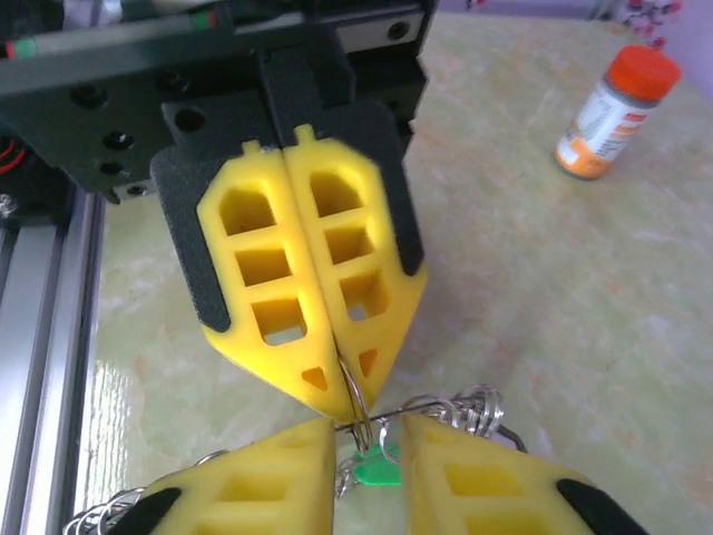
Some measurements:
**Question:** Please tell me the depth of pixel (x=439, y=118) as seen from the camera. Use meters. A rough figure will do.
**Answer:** 0.44 meters

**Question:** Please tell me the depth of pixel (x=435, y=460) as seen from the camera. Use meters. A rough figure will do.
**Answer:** 0.07 meters

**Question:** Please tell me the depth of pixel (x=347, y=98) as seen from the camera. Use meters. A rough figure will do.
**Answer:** 0.10 meters

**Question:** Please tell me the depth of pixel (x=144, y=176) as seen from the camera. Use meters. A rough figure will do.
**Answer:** 0.12 meters

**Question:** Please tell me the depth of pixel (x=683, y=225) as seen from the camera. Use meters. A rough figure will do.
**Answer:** 0.41 meters

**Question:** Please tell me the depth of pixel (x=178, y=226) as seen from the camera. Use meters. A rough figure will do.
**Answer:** 0.09 meters

